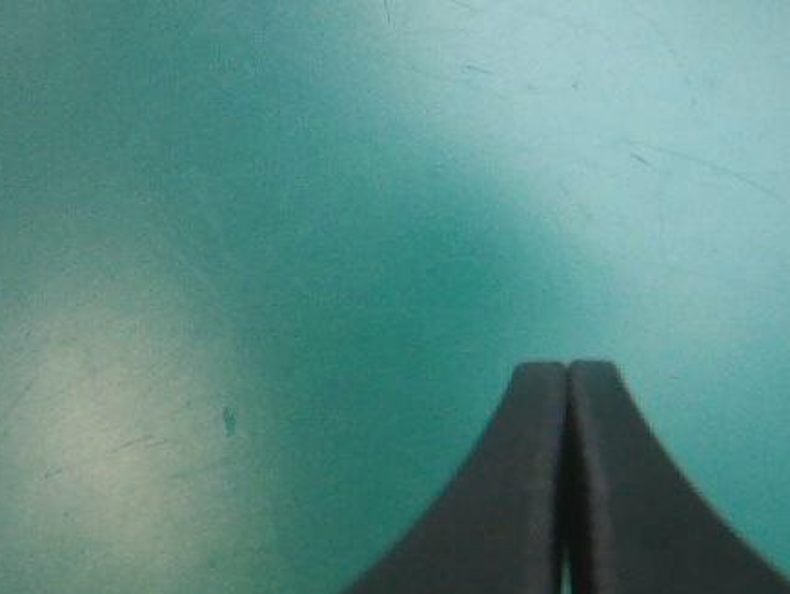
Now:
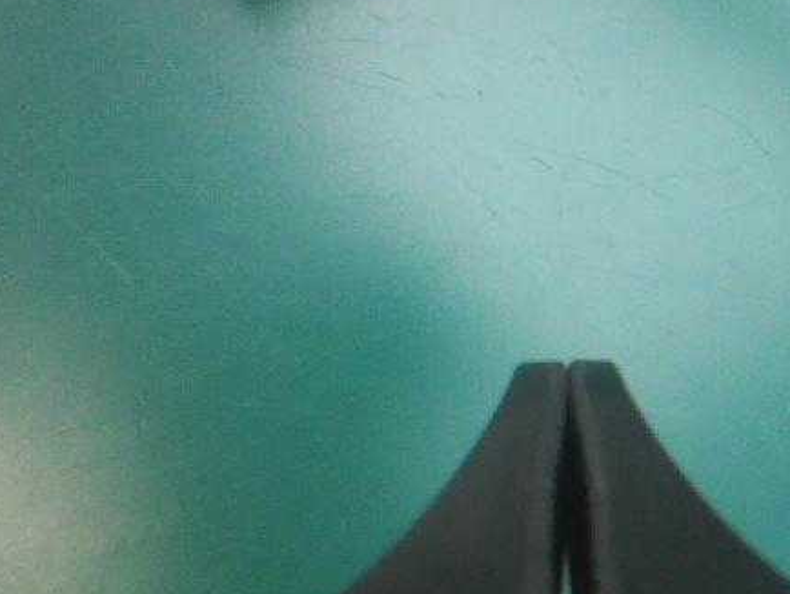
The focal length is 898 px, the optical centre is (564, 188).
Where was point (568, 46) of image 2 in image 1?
[672, 29]
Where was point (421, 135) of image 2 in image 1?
[511, 132]
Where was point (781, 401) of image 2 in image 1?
out of view
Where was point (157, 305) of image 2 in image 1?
[243, 315]
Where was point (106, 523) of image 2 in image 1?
[201, 535]
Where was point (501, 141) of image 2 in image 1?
[597, 137]
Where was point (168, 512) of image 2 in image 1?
[262, 524]
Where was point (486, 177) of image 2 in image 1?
[582, 177]
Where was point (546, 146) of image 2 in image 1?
[647, 142]
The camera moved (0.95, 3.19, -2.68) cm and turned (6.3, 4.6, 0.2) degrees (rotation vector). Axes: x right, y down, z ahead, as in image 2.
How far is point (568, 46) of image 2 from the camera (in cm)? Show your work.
Same point in image 1: (672, 29)
Lens distortion: small
Without the rotation = (672, 29) rotated by (-6.3, -4.6, -0.2) degrees = (598, 130)
Parallax in y = 130 - 46 = 84 px
Pixels from centre = 130 - 188 = -58 px
Depth = (focal length * move down - pixels from centre * move ahead) / parallax = (898 * 3.19 - (-58) * (-2.68)) / 84 = (2864.62 - 155.44) / 84 = 2709.18 / 84 = 32.3 cm
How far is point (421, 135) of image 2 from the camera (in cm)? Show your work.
Same point in image 1: (511, 132)
Lens distortion: small
Without the rotation = (511, 132) rotated by (-6.3, -4.6, -0.2) degrees = (438, 231)
Parallax in y = 231 - 135 = 96 px
Pixels from centre = 231 - 188 = 43 px
Depth = (focal length * move down - pixels from centre * move ahead) / parallax = (898 * 3.19 - 43 * (-2.68)) / 96 = (2864.62 - (-115.24)) / 96 = 2979.86 / 96 = 31.0 cm
